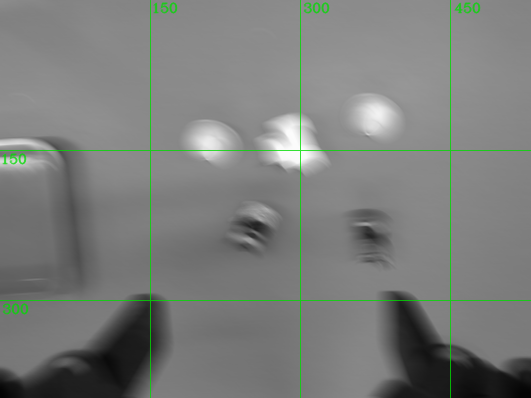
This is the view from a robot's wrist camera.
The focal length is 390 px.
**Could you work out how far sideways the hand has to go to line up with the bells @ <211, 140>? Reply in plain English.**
Just about 0.117m left.

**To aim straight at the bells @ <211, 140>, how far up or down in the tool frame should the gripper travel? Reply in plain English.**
A correction of 0.041m up.

